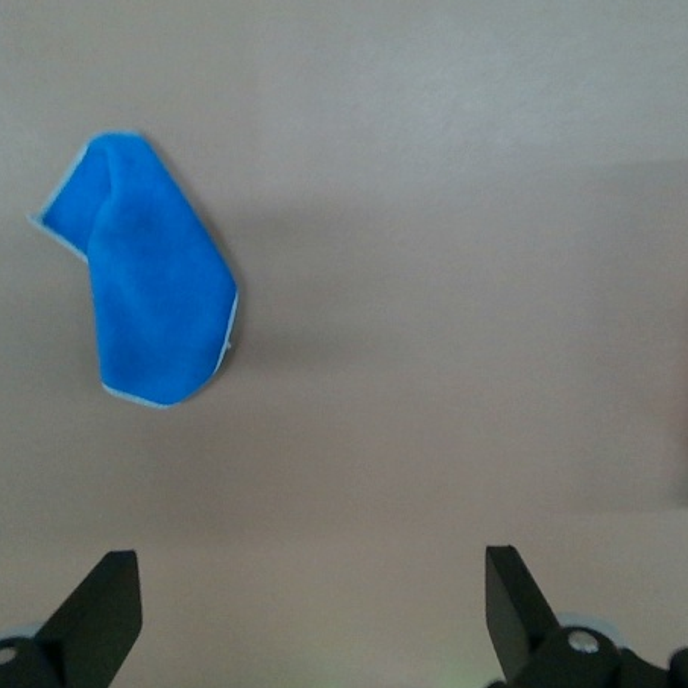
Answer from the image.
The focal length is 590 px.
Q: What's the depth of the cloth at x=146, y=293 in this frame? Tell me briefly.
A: Looks like 50.5 centimetres.
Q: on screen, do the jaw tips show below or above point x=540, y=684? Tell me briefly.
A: The jaw tips appear above point x=540, y=684 in the image.
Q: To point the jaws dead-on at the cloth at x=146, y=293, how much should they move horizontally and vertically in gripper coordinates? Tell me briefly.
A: Shift 16.5 centimetres to the left and 6.2 centimetres up.
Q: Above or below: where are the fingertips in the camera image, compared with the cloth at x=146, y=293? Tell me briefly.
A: In the camera image, the fingertips are below the cloth at x=146, y=293.
